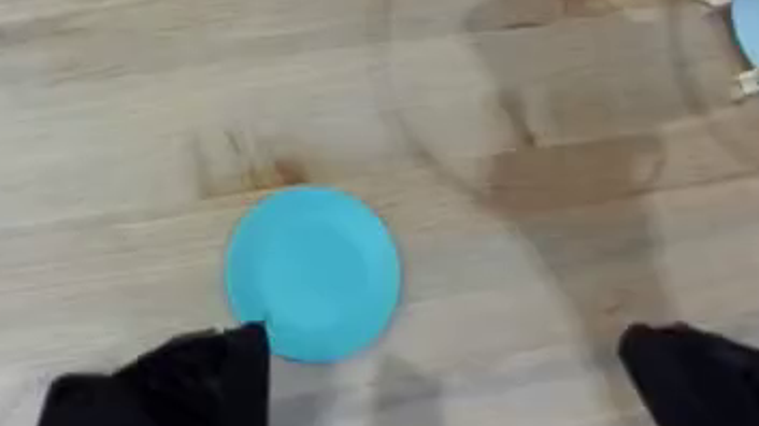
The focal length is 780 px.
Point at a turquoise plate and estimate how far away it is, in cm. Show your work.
Position in the image: (314, 276)
Edge pixels: (224, 274), (401, 274)
Span in the image = 401 - 224 = 177 px
Physical span: about 11.6 cm
Distance from the camera = focal length * physical span / span in the image = 780 * 11.6 / 177 = 51.1 cm
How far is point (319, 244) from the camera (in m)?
0.515
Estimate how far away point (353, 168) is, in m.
0.531
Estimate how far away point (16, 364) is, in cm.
48.7
